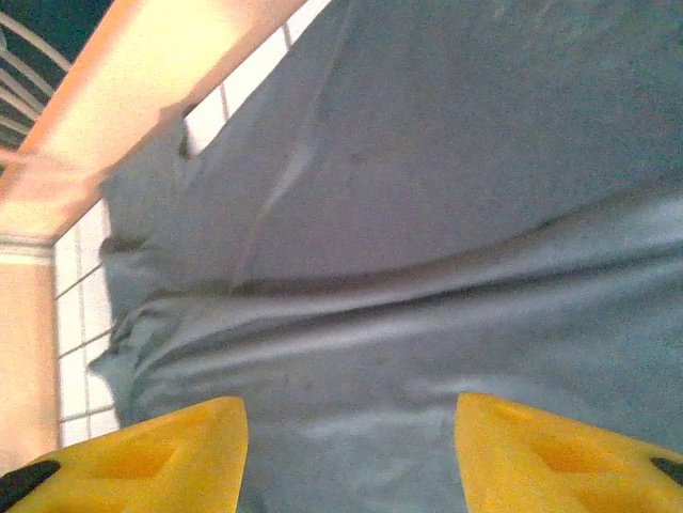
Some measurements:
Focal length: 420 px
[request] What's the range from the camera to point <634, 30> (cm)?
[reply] 21.6 cm
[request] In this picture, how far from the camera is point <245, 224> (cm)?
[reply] 40.5 cm
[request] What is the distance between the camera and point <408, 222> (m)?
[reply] 0.292 m
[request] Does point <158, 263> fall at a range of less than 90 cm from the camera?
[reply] Yes
